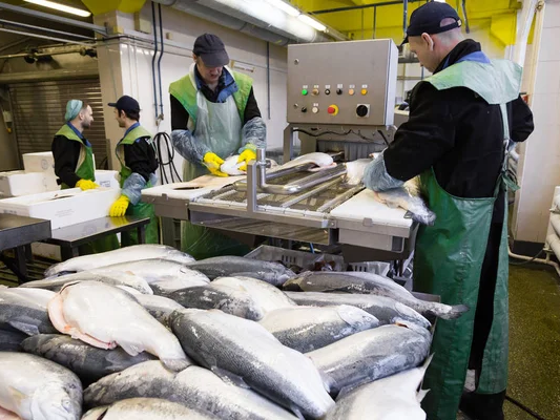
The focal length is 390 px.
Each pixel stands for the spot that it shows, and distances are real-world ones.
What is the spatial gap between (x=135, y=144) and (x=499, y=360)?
2.84 m

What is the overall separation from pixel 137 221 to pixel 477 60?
2398 mm

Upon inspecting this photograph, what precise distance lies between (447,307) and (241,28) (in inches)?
227

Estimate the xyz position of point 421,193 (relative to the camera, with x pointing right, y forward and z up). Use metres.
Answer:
(0.63, 1.75, 0.07)

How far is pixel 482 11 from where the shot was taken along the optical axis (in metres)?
7.43

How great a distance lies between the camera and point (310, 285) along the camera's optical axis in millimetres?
1350

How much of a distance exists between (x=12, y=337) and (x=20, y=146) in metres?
7.72

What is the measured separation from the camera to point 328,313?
1036mm

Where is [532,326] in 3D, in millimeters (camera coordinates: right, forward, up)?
(1991, 3113, -917)

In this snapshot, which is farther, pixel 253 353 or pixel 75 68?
pixel 75 68

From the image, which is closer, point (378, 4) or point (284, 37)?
point (378, 4)

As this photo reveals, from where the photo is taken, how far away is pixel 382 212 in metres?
1.39

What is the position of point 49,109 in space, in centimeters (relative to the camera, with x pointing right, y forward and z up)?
(-382, 649, 166)

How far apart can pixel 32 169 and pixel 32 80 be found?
122 inches

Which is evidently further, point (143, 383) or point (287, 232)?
point (287, 232)

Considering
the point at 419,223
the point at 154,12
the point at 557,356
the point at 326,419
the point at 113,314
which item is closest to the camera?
the point at 326,419

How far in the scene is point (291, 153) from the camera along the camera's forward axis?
113 inches

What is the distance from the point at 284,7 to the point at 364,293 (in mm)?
4589

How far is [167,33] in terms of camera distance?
17.6 feet

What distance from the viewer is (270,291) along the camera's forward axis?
1.19 meters

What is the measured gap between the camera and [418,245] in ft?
5.63

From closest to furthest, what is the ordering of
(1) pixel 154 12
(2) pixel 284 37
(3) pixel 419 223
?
(3) pixel 419 223
(1) pixel 154 12
(2) pixel 284 37

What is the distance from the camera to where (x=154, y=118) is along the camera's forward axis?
5.31 metres
